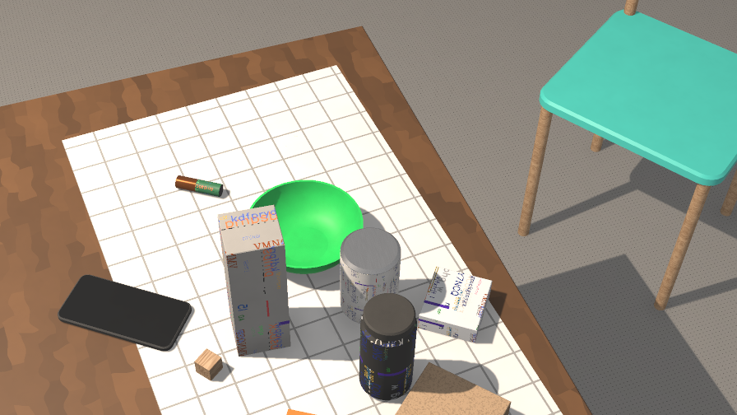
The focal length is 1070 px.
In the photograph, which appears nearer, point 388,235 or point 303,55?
point 388,235

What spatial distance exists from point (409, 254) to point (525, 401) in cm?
26.2

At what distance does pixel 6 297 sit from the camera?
4.520 feet

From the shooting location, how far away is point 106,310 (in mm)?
1357

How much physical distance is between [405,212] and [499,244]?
1.23 metres

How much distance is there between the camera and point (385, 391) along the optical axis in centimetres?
126.5

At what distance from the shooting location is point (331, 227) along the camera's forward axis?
1.46 meters

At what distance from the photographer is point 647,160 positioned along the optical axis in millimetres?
2892

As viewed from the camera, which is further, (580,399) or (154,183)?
(154,183)

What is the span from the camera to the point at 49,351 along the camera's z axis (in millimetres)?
1324

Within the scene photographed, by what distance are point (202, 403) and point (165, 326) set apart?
12.0cm

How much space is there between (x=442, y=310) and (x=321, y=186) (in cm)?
25.1

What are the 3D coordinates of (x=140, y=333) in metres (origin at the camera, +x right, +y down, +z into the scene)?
(-0.284, 0.157, 1.334)

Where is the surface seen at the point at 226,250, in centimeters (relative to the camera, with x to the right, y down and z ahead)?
(-15.6, 4.8, 118.2)

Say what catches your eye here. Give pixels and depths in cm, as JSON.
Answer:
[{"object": "can", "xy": [368, 268], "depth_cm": 128.0}, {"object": "cube", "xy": [208, 364], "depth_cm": 128.8}, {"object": "jar", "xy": [387, 346], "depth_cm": 119.7}, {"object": "box", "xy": [455, 305], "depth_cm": 134.9}]

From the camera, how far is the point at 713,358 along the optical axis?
8.091ft

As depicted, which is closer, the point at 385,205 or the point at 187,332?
the point at 187,332

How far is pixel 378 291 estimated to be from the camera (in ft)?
4.29
